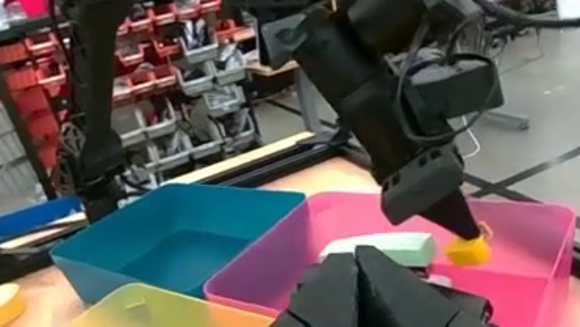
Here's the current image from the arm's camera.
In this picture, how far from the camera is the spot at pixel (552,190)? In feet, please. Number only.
7.1
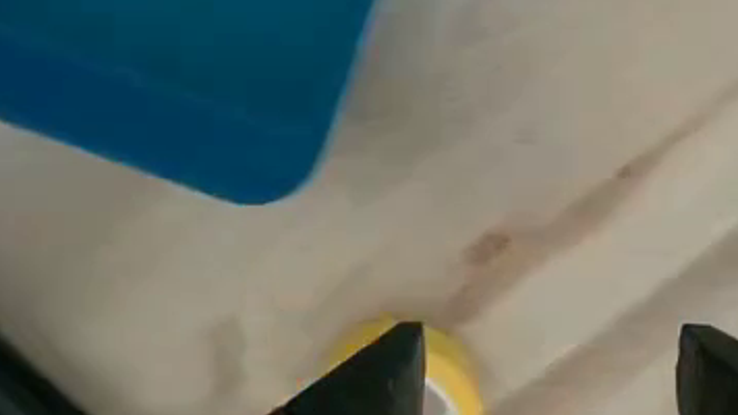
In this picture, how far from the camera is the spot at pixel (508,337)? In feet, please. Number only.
0.8
